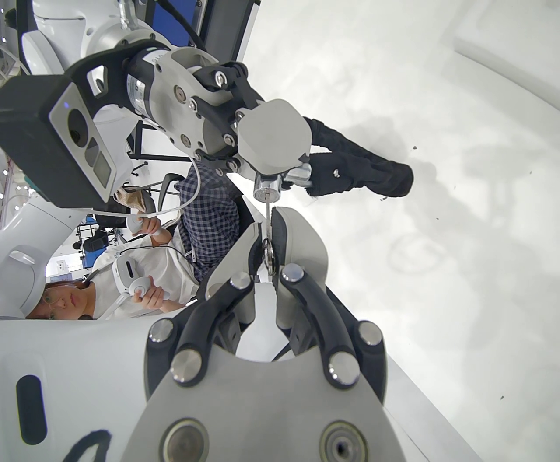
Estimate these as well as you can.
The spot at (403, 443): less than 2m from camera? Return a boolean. true
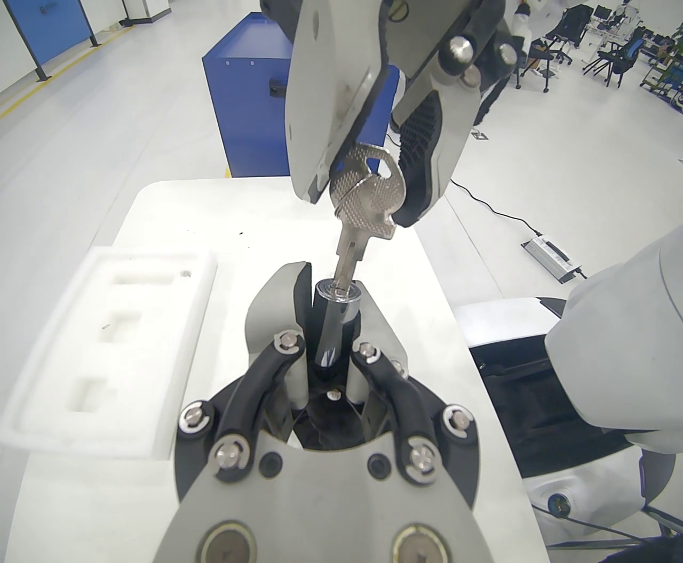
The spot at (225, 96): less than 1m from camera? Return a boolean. true
